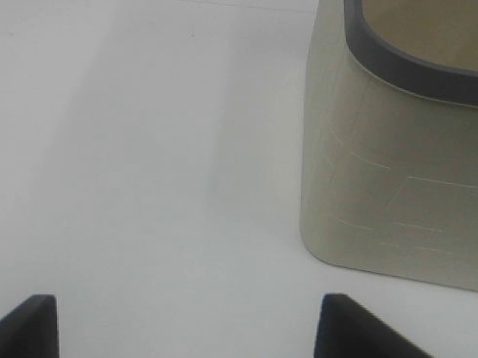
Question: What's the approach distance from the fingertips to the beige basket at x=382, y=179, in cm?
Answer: I'd say 21.0 cm.

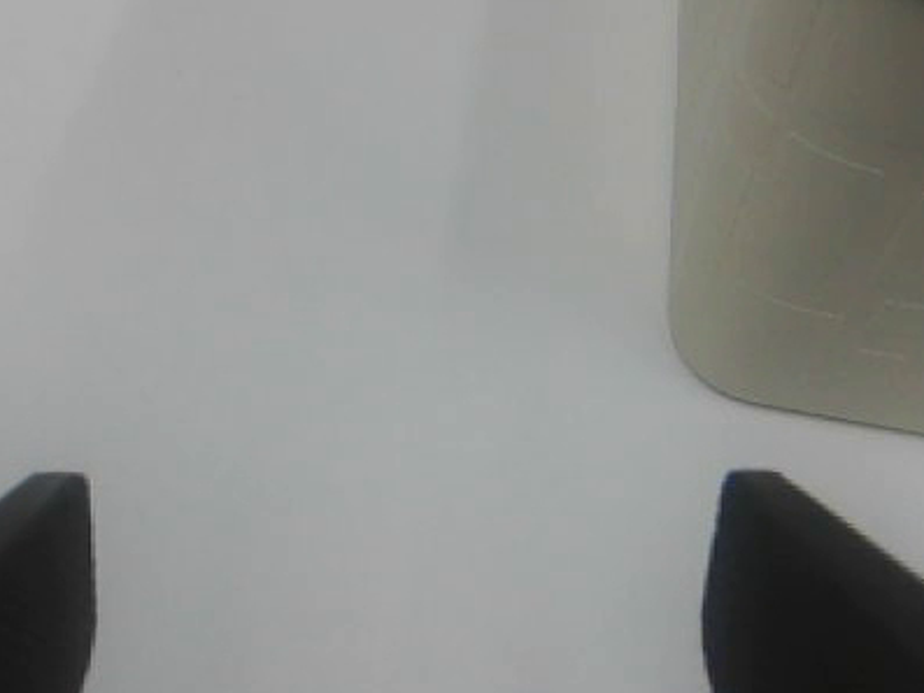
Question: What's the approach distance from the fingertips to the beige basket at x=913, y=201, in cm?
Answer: I'd say 20.7 cm.

